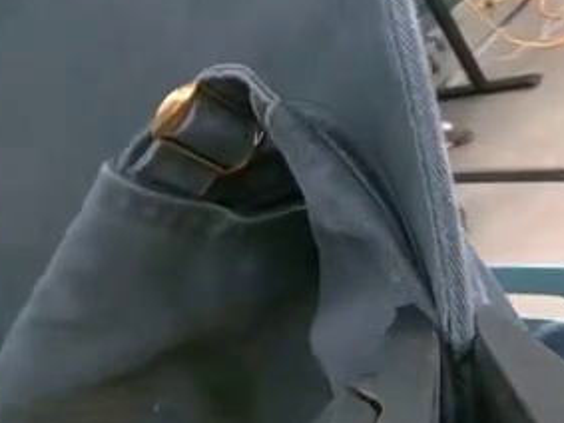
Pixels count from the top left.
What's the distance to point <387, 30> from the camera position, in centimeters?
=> 10.5
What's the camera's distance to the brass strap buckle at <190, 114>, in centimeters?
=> 14.9
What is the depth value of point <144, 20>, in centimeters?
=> 17.0
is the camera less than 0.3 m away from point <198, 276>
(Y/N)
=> Y
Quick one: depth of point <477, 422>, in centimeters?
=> 8.3
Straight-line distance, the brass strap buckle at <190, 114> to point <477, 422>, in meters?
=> 0.095
